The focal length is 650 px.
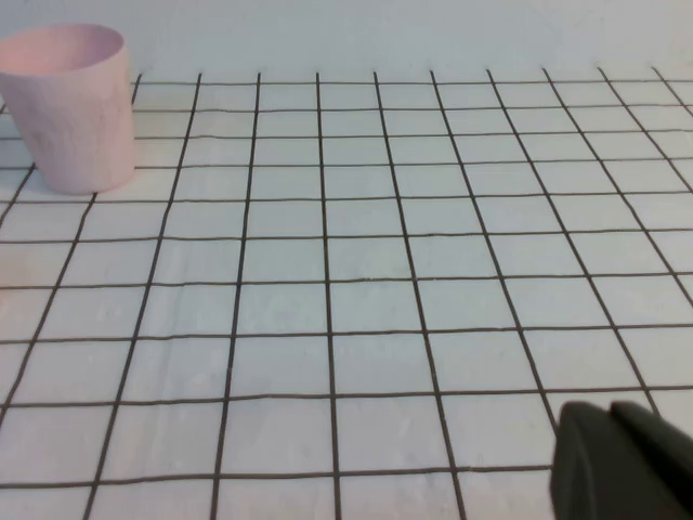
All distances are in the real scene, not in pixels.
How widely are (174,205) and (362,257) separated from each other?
0.430ft

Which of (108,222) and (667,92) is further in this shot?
(667,92)

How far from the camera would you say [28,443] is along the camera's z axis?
0.972 ft

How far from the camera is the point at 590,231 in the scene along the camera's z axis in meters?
0.423

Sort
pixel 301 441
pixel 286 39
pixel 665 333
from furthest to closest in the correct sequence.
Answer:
pixel 286 39, pixel 665 333, pixel 301 441

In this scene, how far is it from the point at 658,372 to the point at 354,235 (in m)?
0.186

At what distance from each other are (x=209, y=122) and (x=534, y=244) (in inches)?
10.32

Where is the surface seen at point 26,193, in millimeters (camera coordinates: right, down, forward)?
(-206, -49, 436)

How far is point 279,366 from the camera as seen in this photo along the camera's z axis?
333mm

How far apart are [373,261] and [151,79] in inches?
11.23

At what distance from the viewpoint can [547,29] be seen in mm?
565

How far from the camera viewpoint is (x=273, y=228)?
417 mm

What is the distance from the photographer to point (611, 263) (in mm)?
400

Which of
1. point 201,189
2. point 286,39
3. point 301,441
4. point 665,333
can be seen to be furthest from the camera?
point 286,39

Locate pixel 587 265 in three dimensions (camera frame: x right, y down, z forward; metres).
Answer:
(0.151, -0.001, 0.398)

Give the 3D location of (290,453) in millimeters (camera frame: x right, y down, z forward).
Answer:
(-21, 84, 296)

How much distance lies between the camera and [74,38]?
42.6 cm

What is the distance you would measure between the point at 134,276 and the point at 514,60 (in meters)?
0.390

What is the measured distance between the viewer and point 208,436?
0.302m

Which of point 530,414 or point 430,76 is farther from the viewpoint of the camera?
point 430,76

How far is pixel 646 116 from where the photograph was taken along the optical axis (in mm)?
533

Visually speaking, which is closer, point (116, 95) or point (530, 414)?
point (530, 414)

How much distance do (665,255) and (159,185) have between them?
1.081 feet
